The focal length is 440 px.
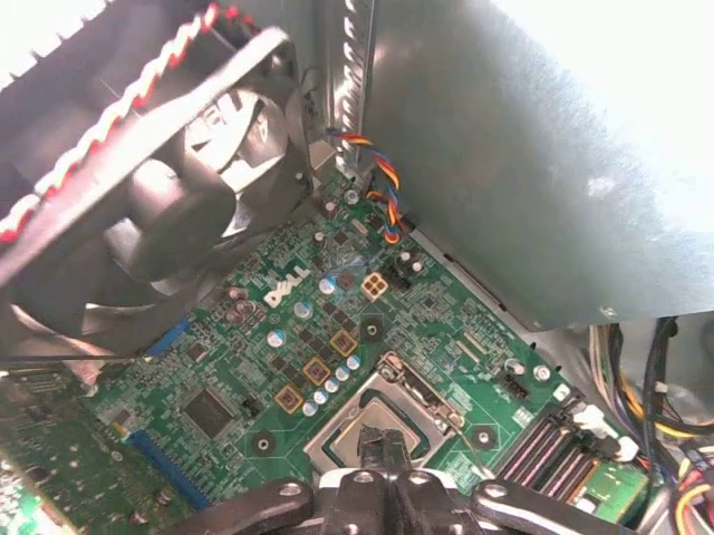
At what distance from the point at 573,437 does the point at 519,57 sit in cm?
18.2

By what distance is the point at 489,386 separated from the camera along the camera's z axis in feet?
0.728

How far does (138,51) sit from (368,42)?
0.080 meters

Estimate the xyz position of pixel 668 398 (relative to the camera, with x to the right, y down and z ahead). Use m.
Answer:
(0.167, 0.068, 0.235)

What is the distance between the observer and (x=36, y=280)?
0.325ft

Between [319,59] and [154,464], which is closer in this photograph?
[319,59]

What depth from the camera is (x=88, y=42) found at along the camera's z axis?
85mm

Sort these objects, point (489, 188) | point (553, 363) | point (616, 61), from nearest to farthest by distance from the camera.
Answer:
point (616, 61) → point (489, 188) → point (553, 363)

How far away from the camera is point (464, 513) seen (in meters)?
0.093

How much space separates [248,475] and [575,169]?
19.0 centimetres

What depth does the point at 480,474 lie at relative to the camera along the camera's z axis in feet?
0.699

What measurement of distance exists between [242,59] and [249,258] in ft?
0.481

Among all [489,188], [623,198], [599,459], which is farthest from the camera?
[599,459]

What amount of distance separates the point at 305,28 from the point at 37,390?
0.173m

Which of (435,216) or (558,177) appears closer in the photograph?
(558,177)

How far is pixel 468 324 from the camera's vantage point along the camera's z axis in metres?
0.228

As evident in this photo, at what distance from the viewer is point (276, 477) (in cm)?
20.9

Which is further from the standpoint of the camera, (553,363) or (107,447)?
(553,363)

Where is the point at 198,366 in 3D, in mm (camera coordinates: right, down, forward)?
(-79, 46, 217)

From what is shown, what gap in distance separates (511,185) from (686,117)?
6.2 cm

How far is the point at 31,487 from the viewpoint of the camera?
13.5 cm

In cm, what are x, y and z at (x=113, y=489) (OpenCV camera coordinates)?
(-9.1, 8.0, 16.2)

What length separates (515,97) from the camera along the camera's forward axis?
11.6cm
